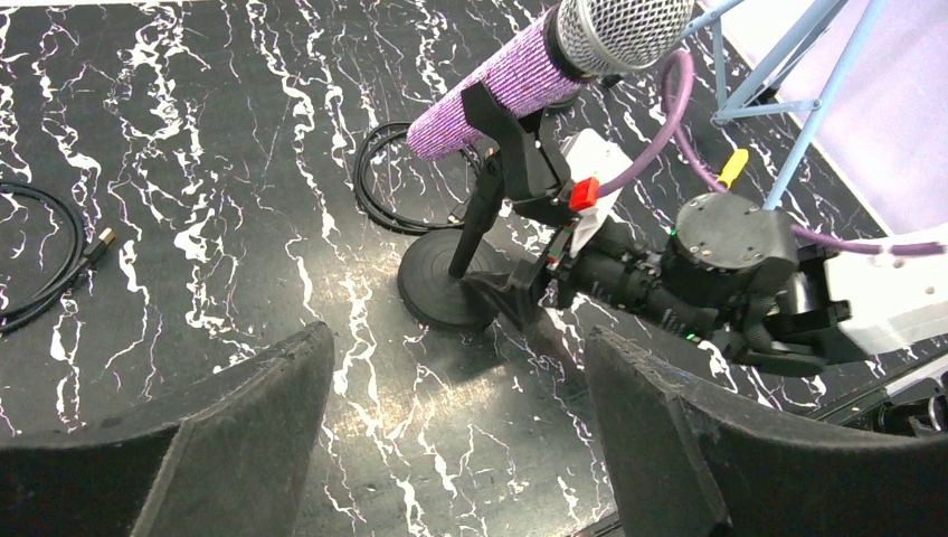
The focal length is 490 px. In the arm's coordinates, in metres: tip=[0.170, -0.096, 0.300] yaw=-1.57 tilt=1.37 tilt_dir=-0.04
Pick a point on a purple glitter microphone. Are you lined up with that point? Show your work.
Purple glitter microphone: pixel (594, 38)
Going straight down, the gripper lands at: (385, 454)
Gap right in the picture ≈ 0.054 m
Gap up in the picture ≈ 0.131 m
Picture right, in the arm's axes = (cos(yaw), sin(yaw)) = (cos(-1.57), sin(-1.57)) = (0.001, -1.000)
Picture up, in the arm's axes = (-sin(yaw), cos(yaw)) = (1.000, 0.001)
Move = gap right * picture right + gap up * picture up = 0.054 * (0.001, -1.000) + 0.131 * (1.000, 0.001) = (0.131, -0.054) m
Goal = tip + move = (0.170, -0.096) + (0.131, -0.054) = (0.301, -0.150) m
Distance to move = sqrt(0.131^2 + (-0.054)^2) = 0.142 m
Lined up (within 0.02 m)? 0.142 >= 0.02, so no
